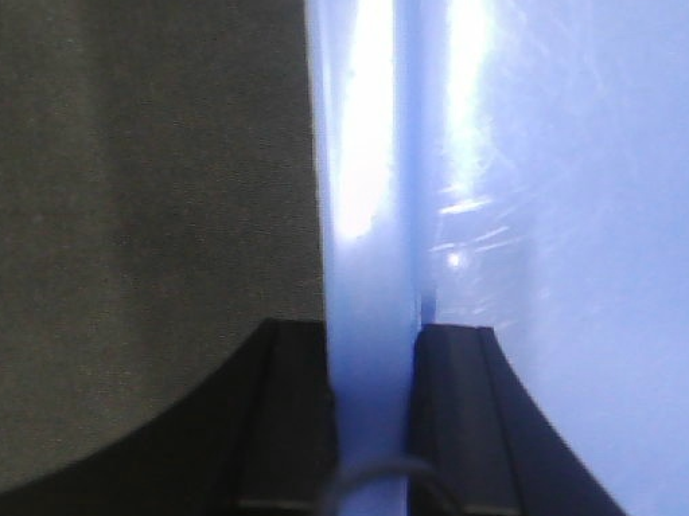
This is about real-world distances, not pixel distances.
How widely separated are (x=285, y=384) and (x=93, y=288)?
224mm

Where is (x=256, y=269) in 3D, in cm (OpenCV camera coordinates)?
(-3.6, 0.5, 27.7)

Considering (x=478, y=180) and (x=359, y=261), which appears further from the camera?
(x=478, y=180)

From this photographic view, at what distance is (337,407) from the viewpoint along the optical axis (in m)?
0.10

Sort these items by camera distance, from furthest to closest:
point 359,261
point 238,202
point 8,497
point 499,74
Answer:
point 238,202 → point 499,74 → point 359,261 → point 8,497

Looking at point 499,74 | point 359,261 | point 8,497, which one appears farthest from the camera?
point 499,74

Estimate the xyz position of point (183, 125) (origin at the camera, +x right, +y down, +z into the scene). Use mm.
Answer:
(-66, -54, 272)

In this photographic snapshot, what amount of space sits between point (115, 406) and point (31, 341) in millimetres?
45

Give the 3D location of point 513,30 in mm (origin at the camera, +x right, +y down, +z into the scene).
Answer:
(37, -49, 141)

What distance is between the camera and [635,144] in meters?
0.14

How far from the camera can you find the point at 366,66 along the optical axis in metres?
0.10

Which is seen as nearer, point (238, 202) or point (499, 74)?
point (499, 74)

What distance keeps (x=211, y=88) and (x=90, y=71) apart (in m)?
0.05

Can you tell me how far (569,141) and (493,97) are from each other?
0.064 feet

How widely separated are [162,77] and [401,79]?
19.5 cm

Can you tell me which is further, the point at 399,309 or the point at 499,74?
the point at 499,74

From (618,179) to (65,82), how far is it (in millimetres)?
226

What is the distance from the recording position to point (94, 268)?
0.29 meters

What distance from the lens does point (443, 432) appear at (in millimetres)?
82

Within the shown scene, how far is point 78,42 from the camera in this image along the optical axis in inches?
10.68

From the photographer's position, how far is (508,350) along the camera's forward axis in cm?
16.5

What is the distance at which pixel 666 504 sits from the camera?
0.563 ft

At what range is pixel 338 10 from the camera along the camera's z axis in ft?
0.31
